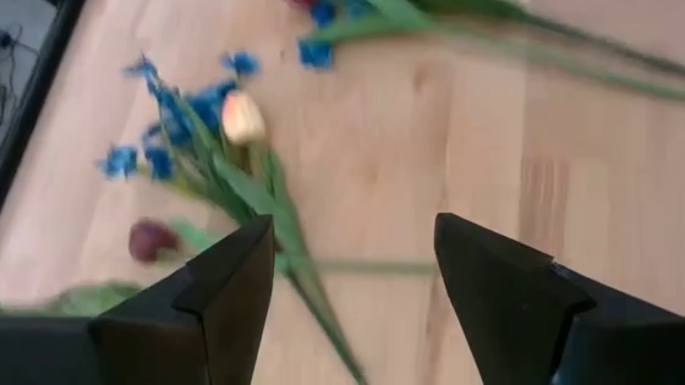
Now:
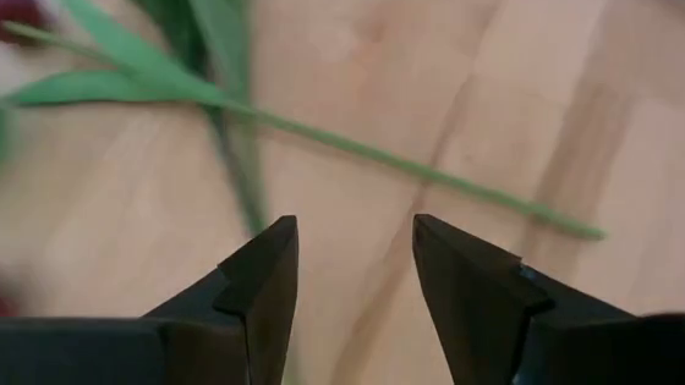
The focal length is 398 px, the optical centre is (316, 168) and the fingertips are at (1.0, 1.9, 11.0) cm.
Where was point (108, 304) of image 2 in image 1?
out of view
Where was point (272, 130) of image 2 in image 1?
[328, 275]
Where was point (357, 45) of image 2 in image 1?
[363, 188]
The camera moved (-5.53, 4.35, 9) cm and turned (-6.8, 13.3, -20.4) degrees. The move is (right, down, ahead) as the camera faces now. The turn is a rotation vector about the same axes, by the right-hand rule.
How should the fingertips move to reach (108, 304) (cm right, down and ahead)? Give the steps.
Match in image 1: out of view, so can't triangulate
Depth by eye ≈ 17.1 cm
Right of the camera ≈ -9.1 cm
Down from the camera ≈ 5.9 cm
Offset = (right, down, depth) - fingertips = (-9.1, 5.9, 17.1) - (1.0, 1.9, 11.0) = (-10.1, 4.0, 6.1) cm
Between the fingers? no
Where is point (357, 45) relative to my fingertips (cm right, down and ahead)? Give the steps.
Match in image 1: (363, 188)
Lens distortion: small
With the camera's turn undone = (363, 188) rotated by (6.8, -13.3, 20.4) degrees = (270, 140)
Disparity in y = 140 - 45 = 95 px
Pixels from centre = 140 - 168 = -28 px
Depth = (focal length · move down - pixels from centre · move ahead) / disparity = (398 · 4.35 - (-28) · 9) / 95 = (1731.3 - (-252)) / 95 = 1983.3 / 95 = 20.9 cm
Right of the camera = (x - centre x) · depth / focal length = (357 - 316) · 20.9 / 398 = 2.2 cm
Down from the camera = (y - centre y) · depth / focal length = (45 - 168) · 20.9 / 398 = -6.5 cm
Offset = (right, down, depth) - fingertips = (2.2, -6.5, 20.9) - (1.0, 1.9, 11.0) = (1.2, -8.4, 9.9) cm
Between the fingers? no
